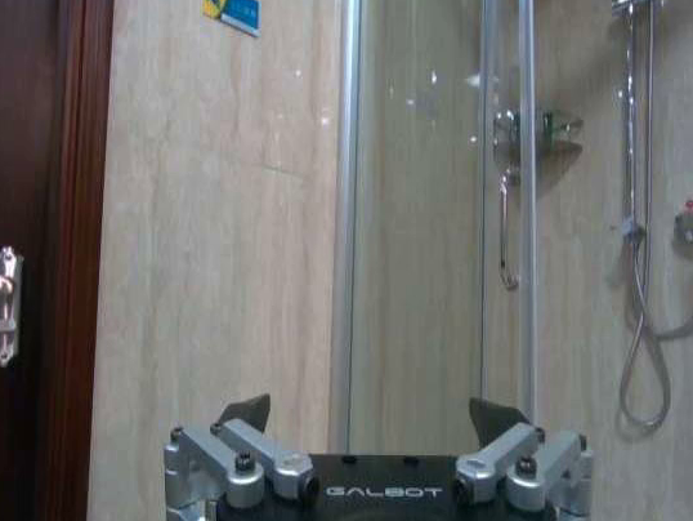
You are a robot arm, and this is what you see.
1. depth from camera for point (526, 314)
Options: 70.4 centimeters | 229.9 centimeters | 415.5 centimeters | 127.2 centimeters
70.4 centimeters
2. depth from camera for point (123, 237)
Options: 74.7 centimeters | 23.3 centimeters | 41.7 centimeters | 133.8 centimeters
74.7 centimeters
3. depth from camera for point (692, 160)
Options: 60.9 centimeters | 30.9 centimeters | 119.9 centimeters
119.9 centimeters
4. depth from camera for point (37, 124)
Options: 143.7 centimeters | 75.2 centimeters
75.2 centimeters
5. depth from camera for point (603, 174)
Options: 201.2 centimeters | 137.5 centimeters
137.5 centimeters
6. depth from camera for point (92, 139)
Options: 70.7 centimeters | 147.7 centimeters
70.7 centimeters
